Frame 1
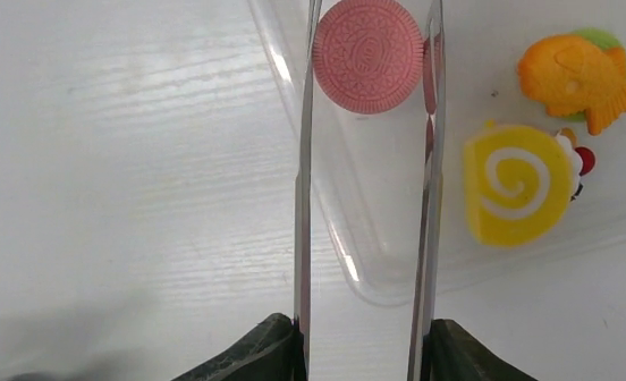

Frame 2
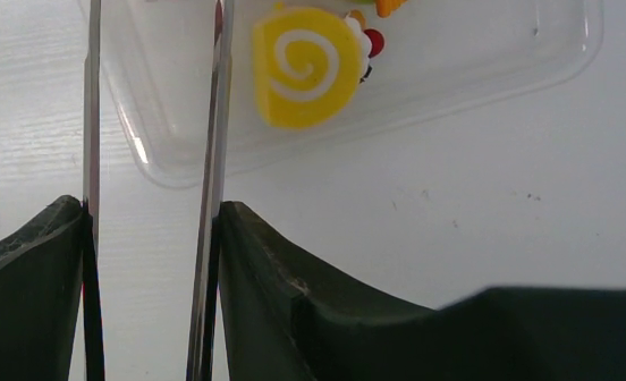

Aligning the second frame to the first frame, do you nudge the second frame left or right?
right
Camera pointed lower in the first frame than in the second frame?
no
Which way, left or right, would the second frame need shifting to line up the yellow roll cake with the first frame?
right
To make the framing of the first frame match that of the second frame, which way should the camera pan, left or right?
right
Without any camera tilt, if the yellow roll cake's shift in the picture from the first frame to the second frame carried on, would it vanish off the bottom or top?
top
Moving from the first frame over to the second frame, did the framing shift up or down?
down
